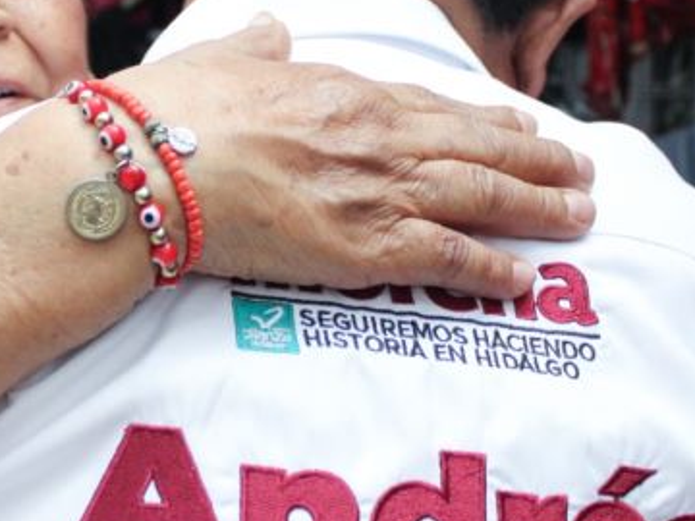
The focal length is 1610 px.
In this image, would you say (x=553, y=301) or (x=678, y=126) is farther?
(x=678, y=126)

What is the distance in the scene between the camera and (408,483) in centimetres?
106

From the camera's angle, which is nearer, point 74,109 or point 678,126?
point 74,109

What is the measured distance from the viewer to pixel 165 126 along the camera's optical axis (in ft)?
3.52

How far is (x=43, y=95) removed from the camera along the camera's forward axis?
186cm

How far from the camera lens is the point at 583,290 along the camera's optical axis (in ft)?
3.83

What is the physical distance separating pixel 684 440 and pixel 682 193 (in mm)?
226

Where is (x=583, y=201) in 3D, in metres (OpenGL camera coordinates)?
(0.17, 0.04, -1.19)

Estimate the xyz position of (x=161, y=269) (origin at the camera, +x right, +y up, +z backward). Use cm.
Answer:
(-12, -1, -105)

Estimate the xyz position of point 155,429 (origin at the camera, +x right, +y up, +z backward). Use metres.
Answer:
(-0.12, -0.11, -1.04)

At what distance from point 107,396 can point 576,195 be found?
38 centimetres

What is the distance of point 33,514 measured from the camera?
1034 millimetres

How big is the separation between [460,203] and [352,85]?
0.37ft

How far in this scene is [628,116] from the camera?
4.40 meters

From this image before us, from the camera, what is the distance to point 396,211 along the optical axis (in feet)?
3.66

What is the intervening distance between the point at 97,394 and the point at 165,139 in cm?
17

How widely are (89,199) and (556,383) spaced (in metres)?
0.34

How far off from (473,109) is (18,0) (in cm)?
83

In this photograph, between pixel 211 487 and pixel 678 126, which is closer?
pixel 211 487

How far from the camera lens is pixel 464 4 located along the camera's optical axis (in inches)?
51.5

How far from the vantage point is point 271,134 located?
3.63 feet
